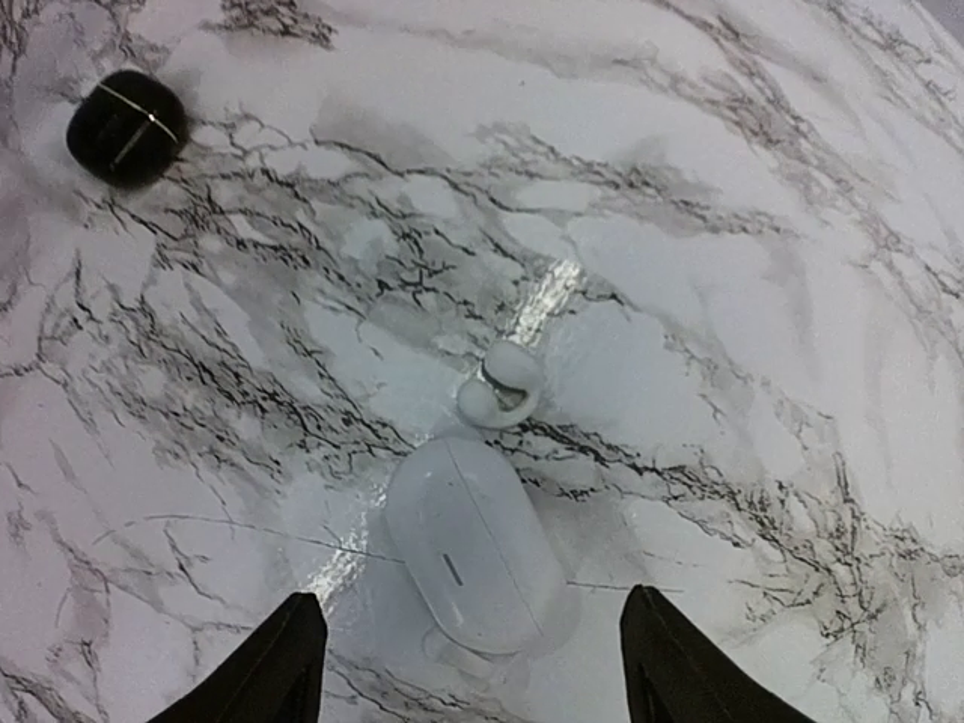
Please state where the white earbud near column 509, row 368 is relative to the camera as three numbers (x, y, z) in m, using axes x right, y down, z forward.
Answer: (0.012, 0.003, 0.152)
